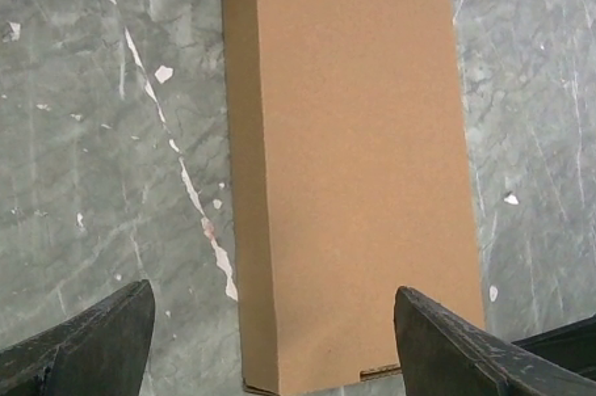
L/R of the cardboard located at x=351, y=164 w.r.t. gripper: right
